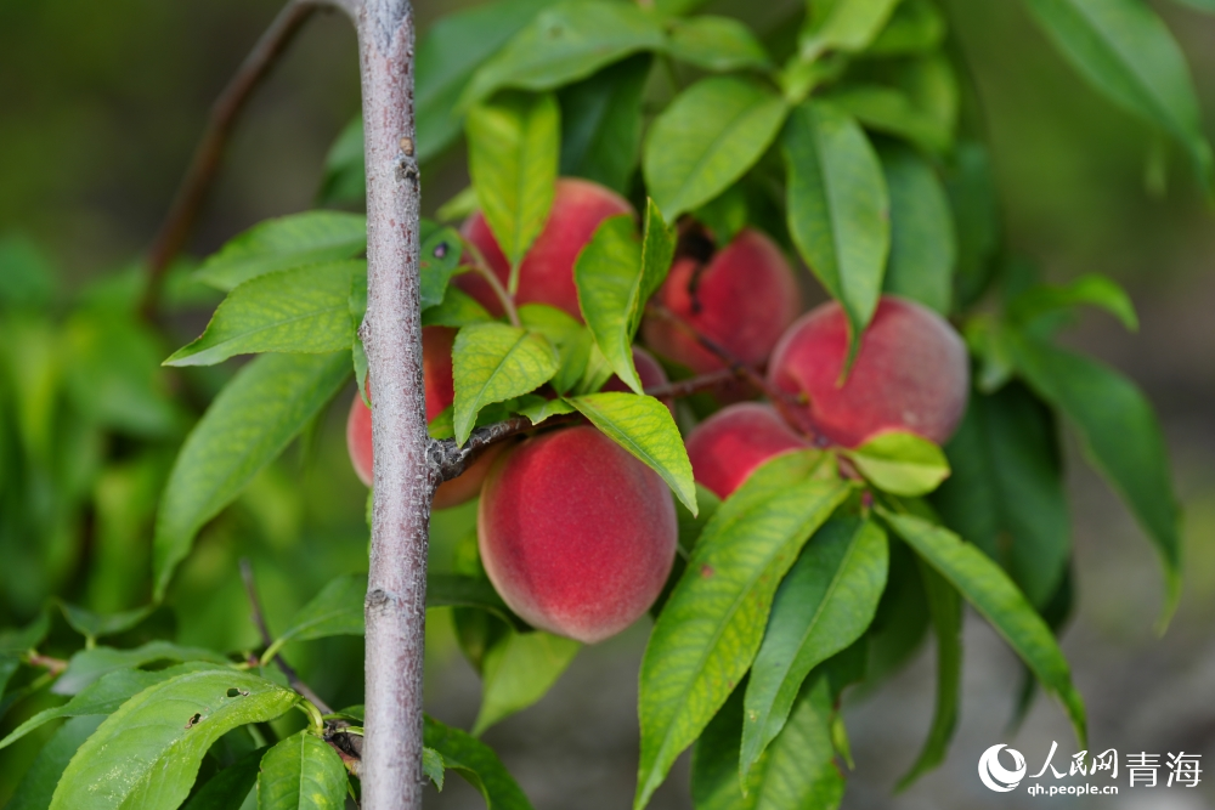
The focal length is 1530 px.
[request] distance from camera to the thin twig near [740, 370]?
Options: 53.0cm | 235.8cm | 111.8cm
[reply] 53.0cm
[request] What's the depth of the ripe peach near [576, 533] in this frame?
Options: 45.0cm | 77.4cm
[reply] 45.0cm
[request] I'm checking: the green leaf near [1113, 442] further than 30cm from the camera?
Options: Yes | No
[reply] Yes
[request] Tell me how far into the scene the spot at pixel [1152, 81] sits, measured from the camera.
Options: 32.8cm | 59.0cm | 18.2cm | 106.2cm
[reply] 59.0cm
[request] Can you tell if the spot at pixel [976, 251] is closer to the camera than the spot at pixel [343, 237]?
Options: Yes | No
[reply] No
[request] Is the spot at pixel [724, 672] less than 110cm out from the lens?
Options: Yes | No
[reply] Yes
